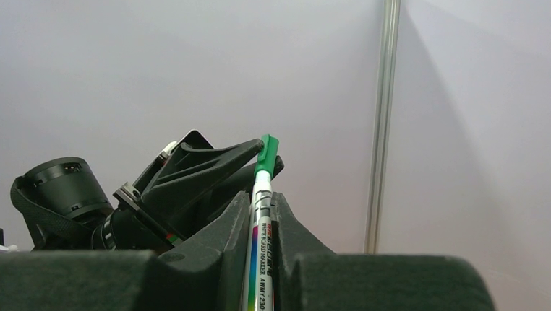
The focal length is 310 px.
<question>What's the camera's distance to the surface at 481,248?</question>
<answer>66.8 centimeters.</answer>
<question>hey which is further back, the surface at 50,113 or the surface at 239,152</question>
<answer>The surface at 50,113.</answer>
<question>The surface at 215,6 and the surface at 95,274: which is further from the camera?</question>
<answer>The surface at 215,6.</answer>
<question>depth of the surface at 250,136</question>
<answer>73.9 centimeters.</answer>
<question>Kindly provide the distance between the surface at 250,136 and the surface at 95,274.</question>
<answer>71.0 centimeters.</answer>
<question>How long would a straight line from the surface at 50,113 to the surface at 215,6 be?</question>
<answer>40.3 centimeters.</answer>
